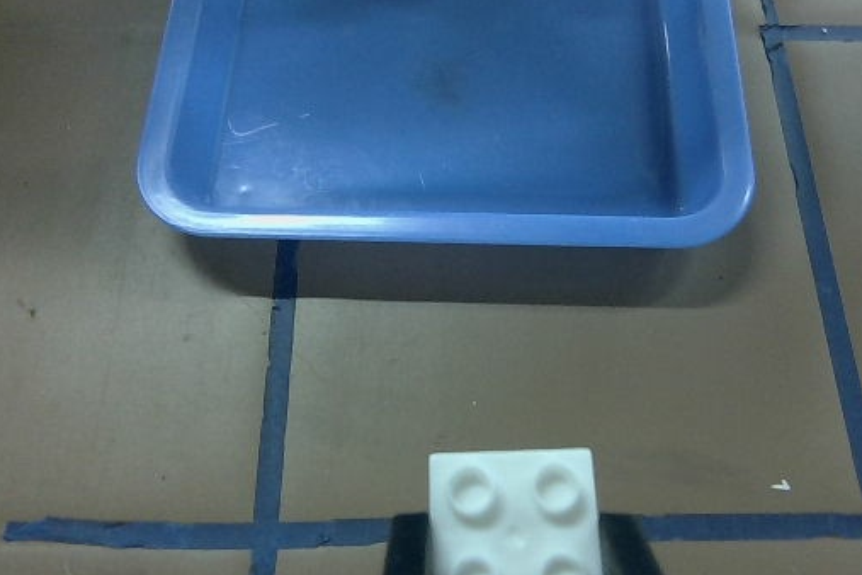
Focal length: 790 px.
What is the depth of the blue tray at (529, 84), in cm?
36.0
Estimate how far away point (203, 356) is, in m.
0.336
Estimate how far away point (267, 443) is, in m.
0.321
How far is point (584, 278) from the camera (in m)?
0.348
